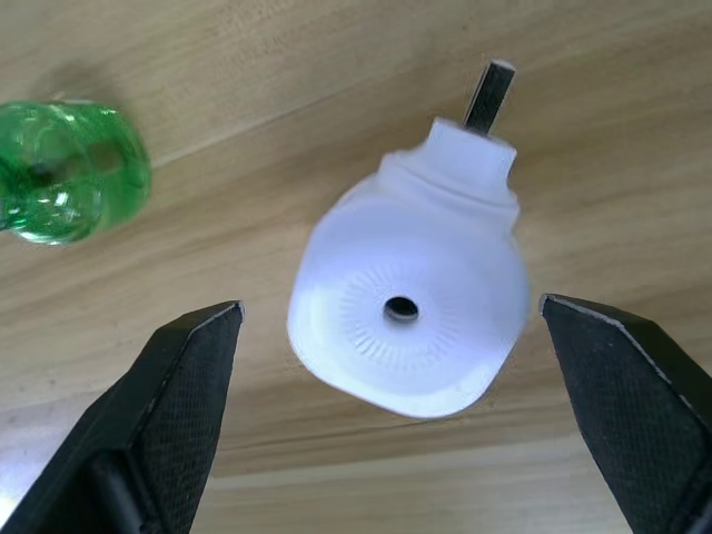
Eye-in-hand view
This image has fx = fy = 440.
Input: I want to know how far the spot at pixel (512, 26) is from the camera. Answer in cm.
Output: Depth: 10.6 centimetres.
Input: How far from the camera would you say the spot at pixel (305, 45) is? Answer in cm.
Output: Somewhere near 11.9 centimetres.
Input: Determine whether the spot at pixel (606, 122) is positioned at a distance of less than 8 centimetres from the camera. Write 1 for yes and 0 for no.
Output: 0
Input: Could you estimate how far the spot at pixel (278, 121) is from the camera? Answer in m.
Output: I'd estimate 0.129 metres.
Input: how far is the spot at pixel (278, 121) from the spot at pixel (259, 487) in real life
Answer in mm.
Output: Looks like 157 millimetres.
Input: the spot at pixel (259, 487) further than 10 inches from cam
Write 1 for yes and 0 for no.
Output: 0
